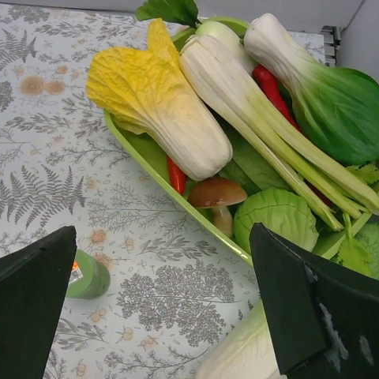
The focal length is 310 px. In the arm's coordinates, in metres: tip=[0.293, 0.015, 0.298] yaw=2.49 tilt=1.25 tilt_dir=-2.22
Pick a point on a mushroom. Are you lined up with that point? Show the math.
Mushroom: pixel (217, 191)
Where the gripper would land if lowered straight down: (165, 286)
Offset right in the image ≈ 0.065 m
Offset up in the image ≈ 0.108 m
Image right, in the arm's axes = (cos(yaw), sin(yaw)) = (cos(2.49), sin(2.49)) = (-0.795, 0.606)
Image up, in the arm's axes = (-sin(yaw), cos(yaw)) = (-0.606, -0.795)
Move = offset right × image right + offset up × image up = 0.065 × (-0.795, 0.606) + 0.108 × (-0.606, -0.795) = (-0.117, -0.046) m
Target = tip + move = (0.293, 0.015) + (-0.117, -0.046) = (0.176, -0.031) m
Distance to move = √((-0.117)² + (-0.046)²) = 0.126 m
Lined up (within 0.02 m)? 0.126 ≥ 0.02, so no
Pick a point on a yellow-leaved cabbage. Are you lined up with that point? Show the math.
Yellow-leaved cabbage: pixel (158, 103)
Where the gripper would land if lowered straight down: (165, 286)
Offset right in the image ≈ -0.009 m
Offset up in the image ≈ 0.198 m
Image right, in the arm's axes = (cos(yaw), sin(yaw)) = (cos(2.49), sin(2.49)) = (-0.795, 0.606)
Image up, in the arm's axes = (-sin(yaw), cos(yaw)) = (-0.606, -0.795)
Move = offset right × image right + offset up × image up = -0.009 × (-0.795, 0.606) + 0.198 × (-0.606, -0.795) = (-0.113, -0.163) m
Target = tip + move = (0.293, 0.015) + (-0.113, -0.163) = (0.180, -0.148) m
Distance to move = √((-0.113)² + (-0.163)²) = 0.198 m
Lined up (within 0.02 m)? 0.198 ≥ 0.02, so no
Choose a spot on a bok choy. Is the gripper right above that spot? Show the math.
Bok choy: pixel (331, 103)
Where the gripper would land if lowered straight down: (165, 286)
Offset right in the image ≈ 0.203 m
Offset up in the image ≈ 0.204 m
Image right, in the arm's axes = (cos(yaw), sin(yaw)) = (cos(2.49), sin(2.49)) = (-0.795, 0.606)
Image up, in the arm's axes = (-sin(yaw), cos(yaw)) = (-0.606, -0.795)
Move = offset right × image right + offset up × image up = 0.203 × (-0.795, 0.606) + 0.204 × (-0.606, -0.795) = (-0.285, -0.039) m
Target = tip + move = (0.293, 0.015) + (-0.285, -0.039) = (0.008, -0.024) m
Distance to move = √((-0.285)² + (-0.039)²) = 0.288 m
Lined up (within 0.02 m)? 0.288 ≥ 0.02, so no
